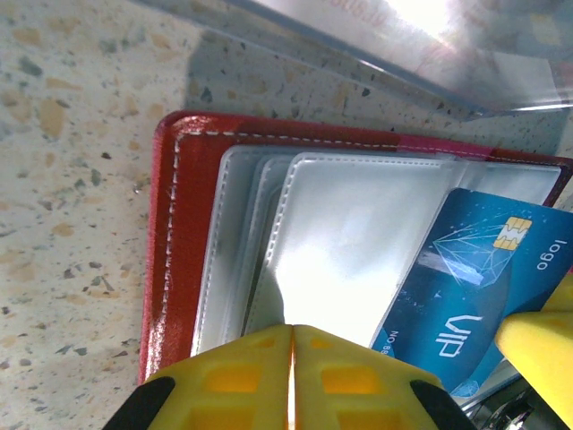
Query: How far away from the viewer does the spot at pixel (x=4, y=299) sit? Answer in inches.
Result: 2.5 in
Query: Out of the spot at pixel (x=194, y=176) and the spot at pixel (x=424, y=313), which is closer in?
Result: the spot at pixel (x=194, y=176)
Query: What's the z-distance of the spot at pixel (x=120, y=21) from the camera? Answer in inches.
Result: 2.0 in
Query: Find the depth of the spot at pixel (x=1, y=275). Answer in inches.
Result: 2.4 in
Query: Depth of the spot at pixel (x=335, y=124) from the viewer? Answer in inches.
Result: 3.1 in
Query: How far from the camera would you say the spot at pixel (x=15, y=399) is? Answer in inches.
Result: 2.9 in
